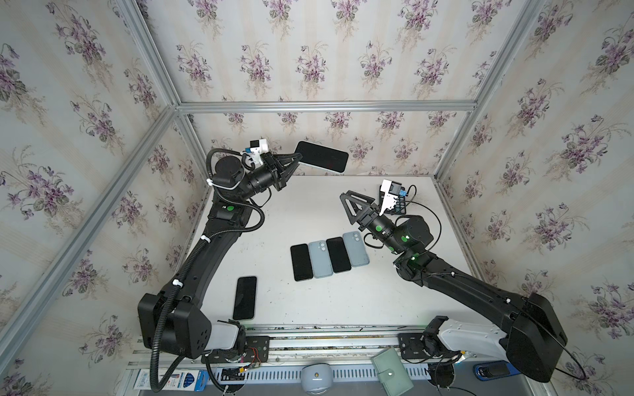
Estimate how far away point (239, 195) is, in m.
0.547
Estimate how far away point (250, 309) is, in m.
0.808
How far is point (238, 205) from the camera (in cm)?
55.0
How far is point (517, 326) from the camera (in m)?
0.407
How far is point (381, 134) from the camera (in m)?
1.131
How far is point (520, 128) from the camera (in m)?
0.816
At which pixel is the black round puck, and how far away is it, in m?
(442, 373), 0.720 m
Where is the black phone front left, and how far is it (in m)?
(244, 308), 0.807 m
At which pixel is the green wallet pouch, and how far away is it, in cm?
(389, 367), 70.8 cm
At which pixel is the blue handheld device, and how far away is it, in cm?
(489, 371), 66.4 cm
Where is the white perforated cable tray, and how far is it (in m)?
(356, 372), 0.710 m
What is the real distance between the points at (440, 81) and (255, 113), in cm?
76.9
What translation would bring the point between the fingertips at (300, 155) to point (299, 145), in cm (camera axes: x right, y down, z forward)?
-0.3, -3.3, 2.1
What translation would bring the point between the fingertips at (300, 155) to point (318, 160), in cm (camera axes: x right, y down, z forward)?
4.9, 1.4, -0.4
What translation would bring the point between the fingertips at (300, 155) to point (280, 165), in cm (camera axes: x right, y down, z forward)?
-4.6, 3.3, -4.2
